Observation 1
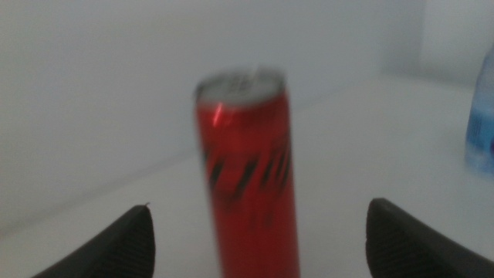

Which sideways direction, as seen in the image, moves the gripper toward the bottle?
Right.
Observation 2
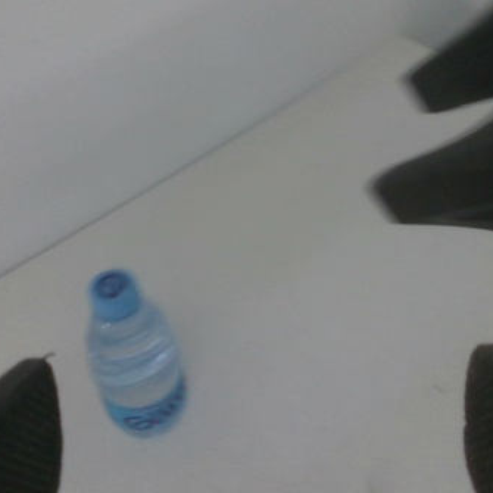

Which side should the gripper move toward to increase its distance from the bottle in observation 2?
Right.
